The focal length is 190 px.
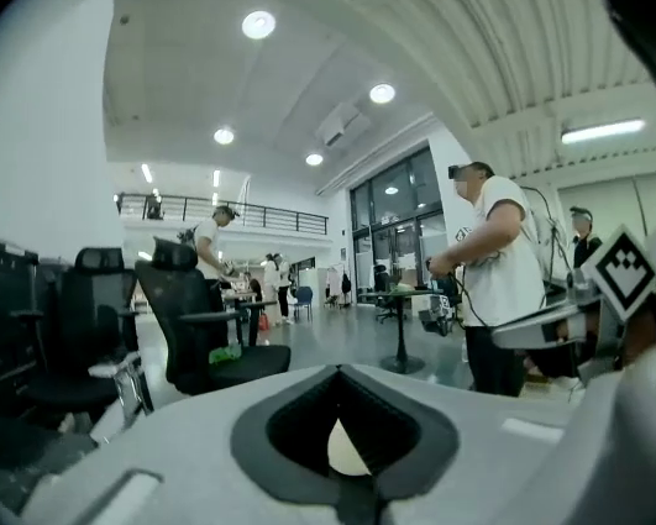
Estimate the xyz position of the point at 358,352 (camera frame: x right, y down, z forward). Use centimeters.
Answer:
(37.4, 110.6, 210.5)

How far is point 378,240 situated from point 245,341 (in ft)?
15.378

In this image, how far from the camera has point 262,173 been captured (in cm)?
597.4

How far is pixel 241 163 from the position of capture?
5.465 m

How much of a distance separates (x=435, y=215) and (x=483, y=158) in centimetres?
263.1

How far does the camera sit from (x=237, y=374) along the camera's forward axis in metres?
0.665

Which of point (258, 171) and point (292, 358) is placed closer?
point (292, 358)

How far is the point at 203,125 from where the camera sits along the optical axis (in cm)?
396.7

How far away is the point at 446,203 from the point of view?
3.721 m

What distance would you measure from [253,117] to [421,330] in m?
6.368

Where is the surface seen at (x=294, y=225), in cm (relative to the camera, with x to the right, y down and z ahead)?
(-118.3, -132.2, 655.1)

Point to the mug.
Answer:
[341, 450]

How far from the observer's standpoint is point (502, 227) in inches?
20.26

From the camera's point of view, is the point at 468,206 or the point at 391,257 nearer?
the point at 468,206

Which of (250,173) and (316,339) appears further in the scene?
(250,173)

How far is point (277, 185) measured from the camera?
6440 millimetres

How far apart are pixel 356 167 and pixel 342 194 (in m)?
1.149

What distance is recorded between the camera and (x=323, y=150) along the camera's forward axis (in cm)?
574.8
